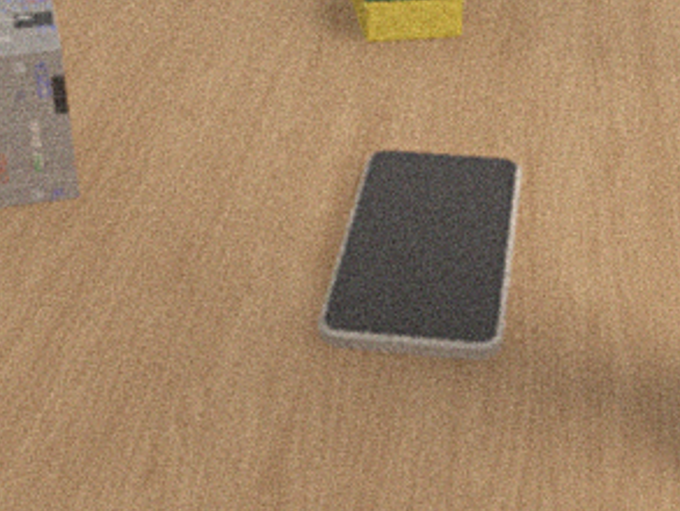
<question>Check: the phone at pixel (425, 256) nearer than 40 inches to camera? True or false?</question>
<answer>True.</answer>
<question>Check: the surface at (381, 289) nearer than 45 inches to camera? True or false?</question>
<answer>True.</answer>
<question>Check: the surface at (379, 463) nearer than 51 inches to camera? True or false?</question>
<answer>True.</answer>
